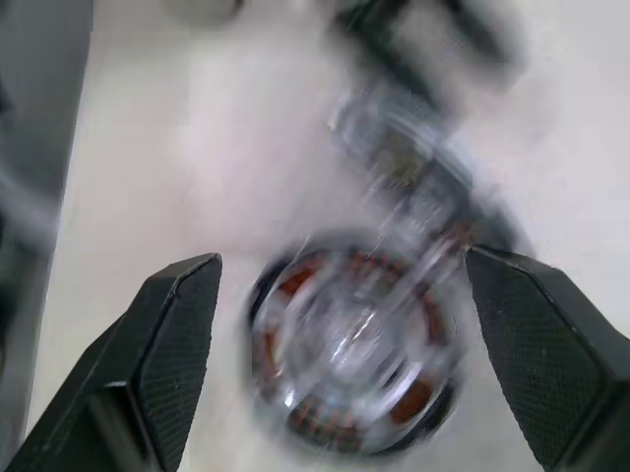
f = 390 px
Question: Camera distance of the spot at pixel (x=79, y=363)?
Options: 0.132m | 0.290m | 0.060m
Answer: 0.060m

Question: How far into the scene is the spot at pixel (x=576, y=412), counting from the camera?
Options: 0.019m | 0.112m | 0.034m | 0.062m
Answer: 0.062m

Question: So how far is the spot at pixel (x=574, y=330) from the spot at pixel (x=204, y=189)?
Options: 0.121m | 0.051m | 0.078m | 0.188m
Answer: 0.188m

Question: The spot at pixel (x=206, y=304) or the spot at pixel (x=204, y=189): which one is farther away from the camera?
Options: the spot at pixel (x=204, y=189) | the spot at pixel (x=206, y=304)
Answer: the spot at pixel (x=204, y=189)

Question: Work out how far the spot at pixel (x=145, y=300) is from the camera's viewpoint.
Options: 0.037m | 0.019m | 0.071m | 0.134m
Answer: 0.071m

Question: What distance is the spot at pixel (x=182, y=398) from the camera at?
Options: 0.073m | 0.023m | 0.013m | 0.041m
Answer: 0.073m

